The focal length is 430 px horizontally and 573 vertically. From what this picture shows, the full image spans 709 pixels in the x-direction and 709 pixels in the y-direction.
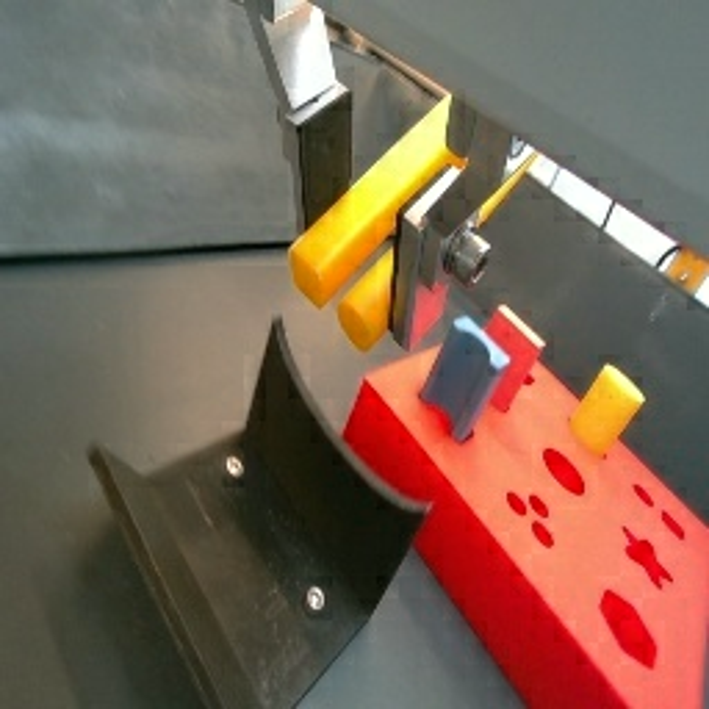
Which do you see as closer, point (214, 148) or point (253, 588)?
point (253, 588)

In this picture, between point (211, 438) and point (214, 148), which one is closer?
point (211, 438)

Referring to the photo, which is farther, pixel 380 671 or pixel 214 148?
pixel 214 148

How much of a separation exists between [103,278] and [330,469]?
22.3 centimetres

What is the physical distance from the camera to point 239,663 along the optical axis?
7.72 inches

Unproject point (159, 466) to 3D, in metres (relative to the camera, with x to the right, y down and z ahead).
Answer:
(-0.109, 0.049, 0.250)

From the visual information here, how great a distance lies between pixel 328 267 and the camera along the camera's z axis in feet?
0.45

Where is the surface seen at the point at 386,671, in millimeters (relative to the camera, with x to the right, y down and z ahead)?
(21, 127, 229)

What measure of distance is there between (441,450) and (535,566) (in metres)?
0.07

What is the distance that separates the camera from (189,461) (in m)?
0.25

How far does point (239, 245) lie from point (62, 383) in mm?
215

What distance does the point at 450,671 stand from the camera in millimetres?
244

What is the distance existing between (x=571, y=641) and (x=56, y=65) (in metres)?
0.46

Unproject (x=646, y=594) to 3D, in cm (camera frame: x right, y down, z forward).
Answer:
(19.3, 11.6, 27.5)

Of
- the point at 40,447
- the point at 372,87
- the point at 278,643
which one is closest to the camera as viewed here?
the point at 278,643

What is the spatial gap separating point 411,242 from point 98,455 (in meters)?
0.17

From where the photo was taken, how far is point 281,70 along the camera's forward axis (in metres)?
0.12

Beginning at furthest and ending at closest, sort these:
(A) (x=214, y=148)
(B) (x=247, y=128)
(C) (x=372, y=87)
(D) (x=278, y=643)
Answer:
(C) (x=372, y=87)
(B) (x=247, y=128)
(A) (x=214, y=148)
(D) (x=278, y=643)

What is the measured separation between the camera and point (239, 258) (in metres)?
0.43

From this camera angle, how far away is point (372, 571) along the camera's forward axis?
9.08 inches

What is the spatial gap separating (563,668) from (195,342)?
0.944 ft

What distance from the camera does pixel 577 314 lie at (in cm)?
53.9

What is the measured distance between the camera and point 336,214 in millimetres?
145
